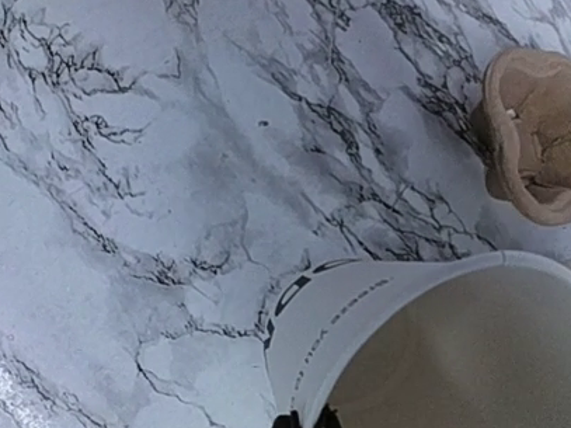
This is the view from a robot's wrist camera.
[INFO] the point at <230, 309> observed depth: 23.2 centimeters.
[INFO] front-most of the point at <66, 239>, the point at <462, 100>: The point at <66, 239>.
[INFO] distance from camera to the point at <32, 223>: 21.2 centimeters.
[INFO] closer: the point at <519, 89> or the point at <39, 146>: The point at <39, 146>.
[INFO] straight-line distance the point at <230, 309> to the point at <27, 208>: 11.1 centimeters.
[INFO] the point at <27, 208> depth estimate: 21.2 centimeters.
